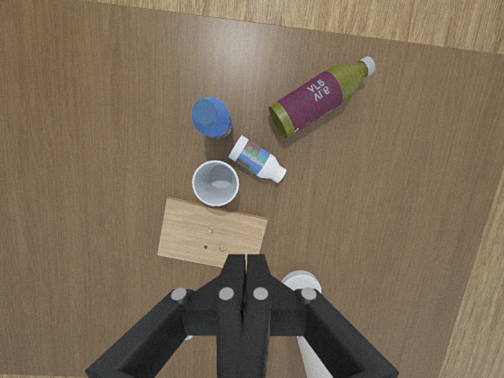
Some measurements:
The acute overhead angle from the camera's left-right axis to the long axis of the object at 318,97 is 32°.
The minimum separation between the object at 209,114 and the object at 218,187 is 3.7 centimeters.
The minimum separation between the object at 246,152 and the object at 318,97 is 3.9 centimeters.
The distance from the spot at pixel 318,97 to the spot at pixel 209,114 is 19.2 centimeters.
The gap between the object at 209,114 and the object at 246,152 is 2.2 centimeters.
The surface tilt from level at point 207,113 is 0°.
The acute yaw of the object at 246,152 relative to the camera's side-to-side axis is 33°.
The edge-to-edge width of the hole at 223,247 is 1.8 centimeters.
